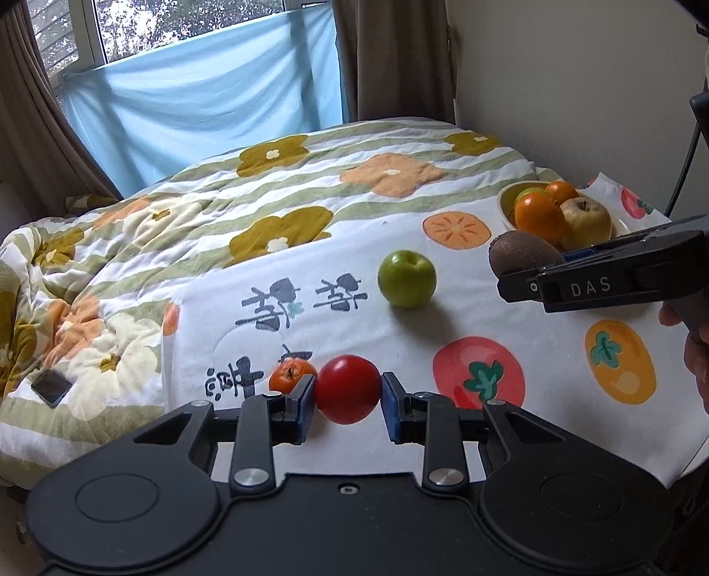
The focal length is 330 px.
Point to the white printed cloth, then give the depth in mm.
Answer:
(509, 327), 277 mm

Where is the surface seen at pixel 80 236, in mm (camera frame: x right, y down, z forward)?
(-925, -244, 839)

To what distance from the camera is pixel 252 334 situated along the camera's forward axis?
0.304 meters

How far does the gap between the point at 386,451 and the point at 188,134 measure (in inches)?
62.14

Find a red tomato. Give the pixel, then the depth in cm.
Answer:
(348, 388), 13.6 cm

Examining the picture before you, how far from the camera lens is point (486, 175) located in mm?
841

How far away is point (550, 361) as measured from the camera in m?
0.247

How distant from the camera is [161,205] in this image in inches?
36.31

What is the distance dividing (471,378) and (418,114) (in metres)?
1.541

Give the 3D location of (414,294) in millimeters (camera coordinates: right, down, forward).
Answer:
(57, -11, 281)

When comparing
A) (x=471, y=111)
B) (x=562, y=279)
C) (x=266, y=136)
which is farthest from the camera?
(x=266, y=136)

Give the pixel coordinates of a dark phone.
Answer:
[51,388]

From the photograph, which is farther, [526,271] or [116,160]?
[116,160]

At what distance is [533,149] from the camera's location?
1.021 m

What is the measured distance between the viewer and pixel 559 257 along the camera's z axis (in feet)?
0.619

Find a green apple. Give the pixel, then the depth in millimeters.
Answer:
(406,278), 277 millimeters

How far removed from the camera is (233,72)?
1.141m

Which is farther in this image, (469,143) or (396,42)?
(396,42)

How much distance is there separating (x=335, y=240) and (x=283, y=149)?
2.885 ft

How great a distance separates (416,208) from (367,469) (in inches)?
26.27

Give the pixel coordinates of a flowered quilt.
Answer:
[284, 190]

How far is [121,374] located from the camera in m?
0.512
